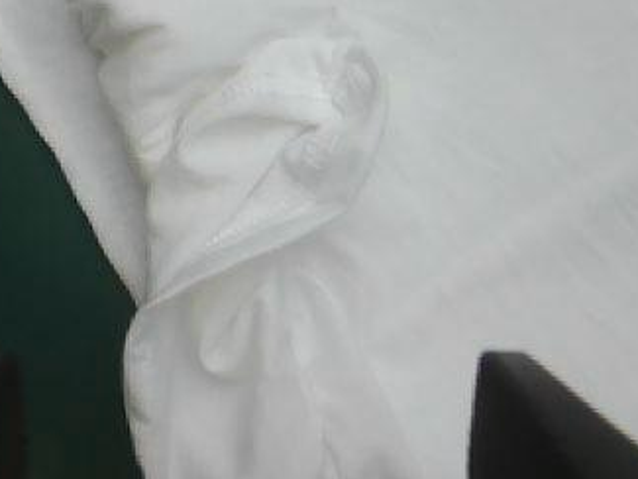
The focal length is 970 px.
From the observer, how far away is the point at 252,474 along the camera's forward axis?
251mm

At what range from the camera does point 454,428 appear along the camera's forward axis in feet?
0.932

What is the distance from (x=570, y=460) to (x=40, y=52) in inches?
9.38

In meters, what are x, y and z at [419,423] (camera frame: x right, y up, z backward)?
(0.028, -0.051, -0.280)

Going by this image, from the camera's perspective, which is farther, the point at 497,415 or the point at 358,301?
the point at 358,301

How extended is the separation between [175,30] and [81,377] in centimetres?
10.6

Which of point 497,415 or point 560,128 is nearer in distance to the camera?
point 497,415

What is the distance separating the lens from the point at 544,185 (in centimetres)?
29.6

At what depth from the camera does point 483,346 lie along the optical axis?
11.47 inches

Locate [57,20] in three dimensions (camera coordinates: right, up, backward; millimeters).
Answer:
(-81, 68, -292)

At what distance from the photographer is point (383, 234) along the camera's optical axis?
29.1cm

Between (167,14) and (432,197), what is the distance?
0.312ft

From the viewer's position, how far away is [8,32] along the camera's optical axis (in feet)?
0.954

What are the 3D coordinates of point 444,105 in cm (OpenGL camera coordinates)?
(3.8, 4.1, -29.6)

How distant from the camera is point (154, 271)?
0.840 feet

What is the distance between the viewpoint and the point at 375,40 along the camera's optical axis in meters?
0.296

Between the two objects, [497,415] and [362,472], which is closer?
[497,415]

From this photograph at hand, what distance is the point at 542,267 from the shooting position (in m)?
0.294

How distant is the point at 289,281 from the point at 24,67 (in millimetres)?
105

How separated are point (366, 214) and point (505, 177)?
0.043m
